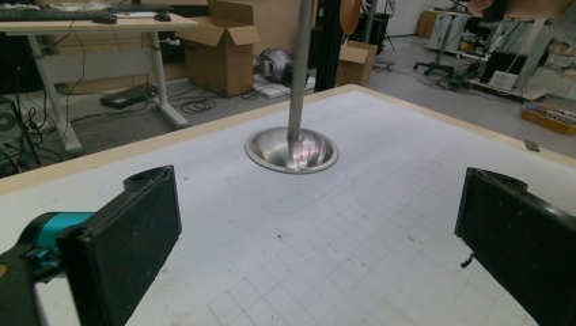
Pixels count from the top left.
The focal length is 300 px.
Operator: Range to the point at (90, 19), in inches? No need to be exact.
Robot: 52 in.
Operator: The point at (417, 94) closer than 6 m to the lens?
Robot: Yes.
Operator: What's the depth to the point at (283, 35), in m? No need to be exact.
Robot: 3.08 m.
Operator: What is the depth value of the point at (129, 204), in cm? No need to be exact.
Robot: 6 cm.
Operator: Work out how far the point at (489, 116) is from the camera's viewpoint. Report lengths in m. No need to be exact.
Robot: 2.57 m.
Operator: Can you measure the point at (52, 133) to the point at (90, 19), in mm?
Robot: 764 mm.
